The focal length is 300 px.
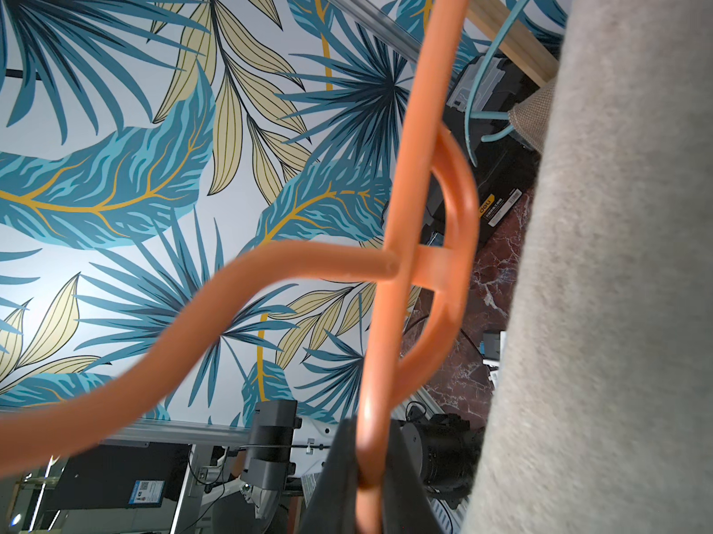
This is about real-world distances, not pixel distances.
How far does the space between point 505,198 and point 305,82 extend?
496mm

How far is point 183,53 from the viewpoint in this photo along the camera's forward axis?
0.585m

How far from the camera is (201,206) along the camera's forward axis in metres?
0.661

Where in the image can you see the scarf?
(664, 277)

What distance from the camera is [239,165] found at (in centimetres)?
66.6

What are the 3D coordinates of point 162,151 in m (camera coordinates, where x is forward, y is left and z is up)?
(0.612, 0.387, 0.216)

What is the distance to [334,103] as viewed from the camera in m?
0.705

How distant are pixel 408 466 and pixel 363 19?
81.9cm

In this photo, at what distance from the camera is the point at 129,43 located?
0.555 m

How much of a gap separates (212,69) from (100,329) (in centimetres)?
55.6

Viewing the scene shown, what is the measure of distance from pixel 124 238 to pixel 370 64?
0.650 metres

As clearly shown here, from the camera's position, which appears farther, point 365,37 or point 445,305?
point 365,37

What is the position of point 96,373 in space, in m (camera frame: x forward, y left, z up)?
(0.673, 0.561, -0.215)

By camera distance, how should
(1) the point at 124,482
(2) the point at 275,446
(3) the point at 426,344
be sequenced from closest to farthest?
1. (3) the point at 426,344
2. (2) the point at 275,446
3. (1) the point at 124,482

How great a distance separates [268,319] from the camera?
0.780 metres

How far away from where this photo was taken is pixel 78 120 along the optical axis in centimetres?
55.8

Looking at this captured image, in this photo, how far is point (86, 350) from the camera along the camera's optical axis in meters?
0.656
